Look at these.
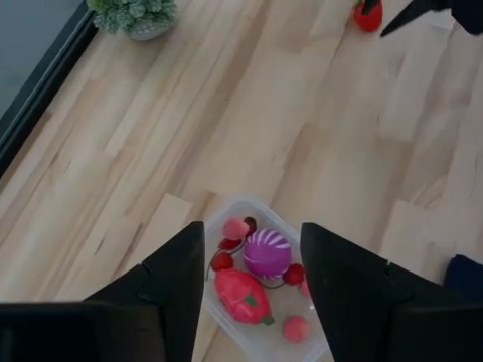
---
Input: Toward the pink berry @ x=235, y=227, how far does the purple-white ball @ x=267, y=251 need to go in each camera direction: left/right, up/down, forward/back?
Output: 3.3 cm to the left, 2.3 cm up, 2.4 cm forward
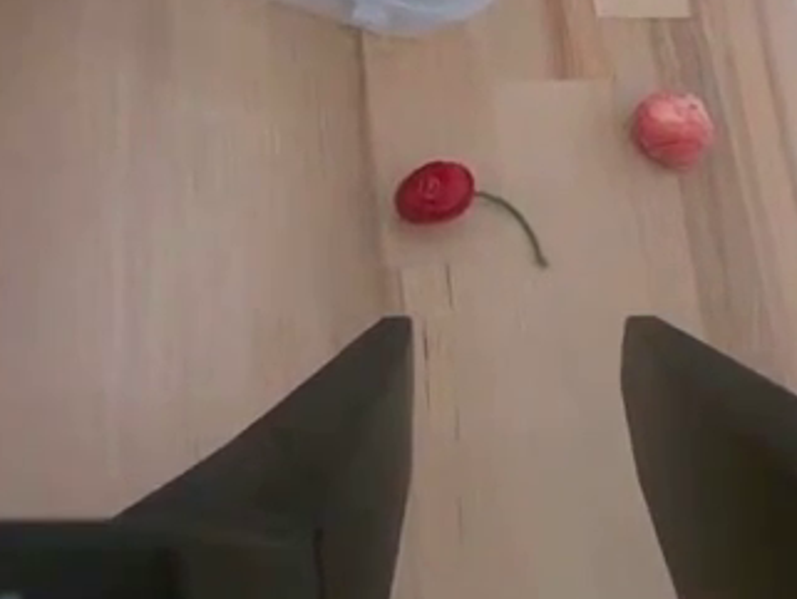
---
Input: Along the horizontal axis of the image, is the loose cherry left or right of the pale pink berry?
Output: left
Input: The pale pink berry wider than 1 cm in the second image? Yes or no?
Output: yes
